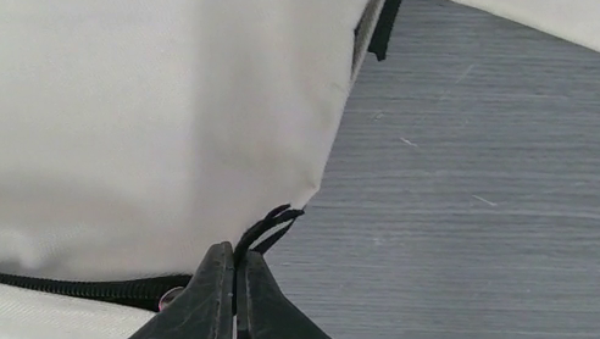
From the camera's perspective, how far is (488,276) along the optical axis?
0.27 metres

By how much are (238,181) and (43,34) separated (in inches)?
3.58

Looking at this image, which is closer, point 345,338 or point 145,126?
point 145,126

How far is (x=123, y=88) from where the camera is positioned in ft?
0.64

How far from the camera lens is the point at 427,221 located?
26.3 cm

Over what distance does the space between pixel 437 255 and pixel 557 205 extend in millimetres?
60

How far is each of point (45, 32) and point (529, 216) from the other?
229mm

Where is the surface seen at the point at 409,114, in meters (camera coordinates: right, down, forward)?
(0.049, -0.025, 0.249)

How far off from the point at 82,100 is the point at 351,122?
119 mm

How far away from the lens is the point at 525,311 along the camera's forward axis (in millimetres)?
277

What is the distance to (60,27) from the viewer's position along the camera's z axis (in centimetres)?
18.8

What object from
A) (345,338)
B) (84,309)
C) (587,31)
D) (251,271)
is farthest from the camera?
(345,338)

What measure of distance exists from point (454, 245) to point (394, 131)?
0.216 ft

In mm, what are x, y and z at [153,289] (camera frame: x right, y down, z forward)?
(-55, 45, 192)

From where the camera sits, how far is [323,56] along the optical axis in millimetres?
207

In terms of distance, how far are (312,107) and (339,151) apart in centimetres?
4.7

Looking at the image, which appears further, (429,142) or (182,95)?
(429,142)

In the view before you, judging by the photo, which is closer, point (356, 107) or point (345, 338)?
point (356, 107)

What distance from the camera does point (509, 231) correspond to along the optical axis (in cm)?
26.5

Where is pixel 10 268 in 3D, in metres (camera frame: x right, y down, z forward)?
(-0.109, 0.037, 0.187)

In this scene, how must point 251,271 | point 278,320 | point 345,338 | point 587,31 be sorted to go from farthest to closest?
point 345,338, point 587,31, point 251,271, point 278,320

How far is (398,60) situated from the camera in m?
0.24

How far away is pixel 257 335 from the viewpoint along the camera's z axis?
3.24 inches
